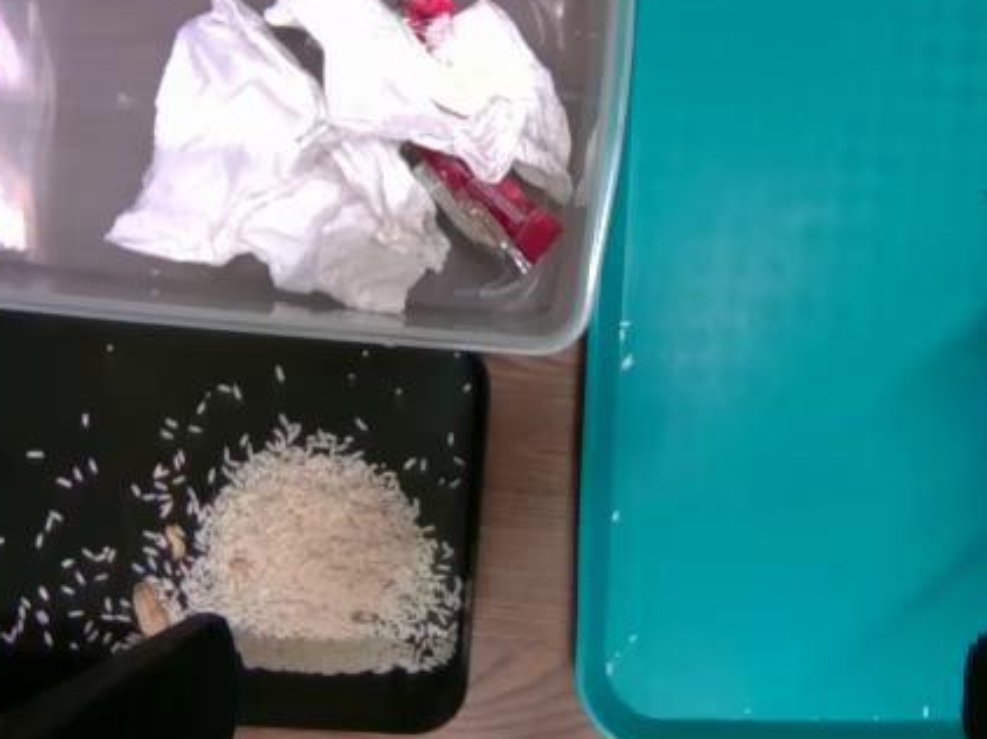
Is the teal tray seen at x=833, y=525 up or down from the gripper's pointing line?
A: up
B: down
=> B
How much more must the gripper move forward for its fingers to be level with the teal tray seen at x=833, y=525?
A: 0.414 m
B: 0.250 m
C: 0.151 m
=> B
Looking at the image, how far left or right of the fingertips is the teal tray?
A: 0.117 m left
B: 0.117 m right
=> B
